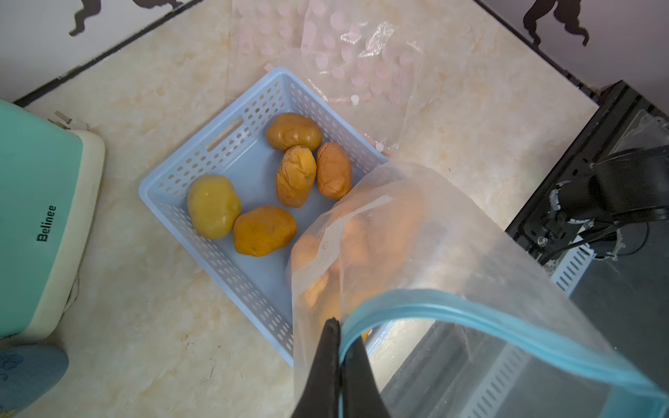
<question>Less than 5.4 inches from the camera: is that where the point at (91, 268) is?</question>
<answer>no</answer>
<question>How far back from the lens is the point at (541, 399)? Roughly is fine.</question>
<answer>Around 13 inches.</answer>
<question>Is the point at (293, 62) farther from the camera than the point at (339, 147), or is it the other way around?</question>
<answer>I'd go with the point at (293, 62).</answer>
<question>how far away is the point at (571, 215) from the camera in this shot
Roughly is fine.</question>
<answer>Estimated at 15 inches.</answer>
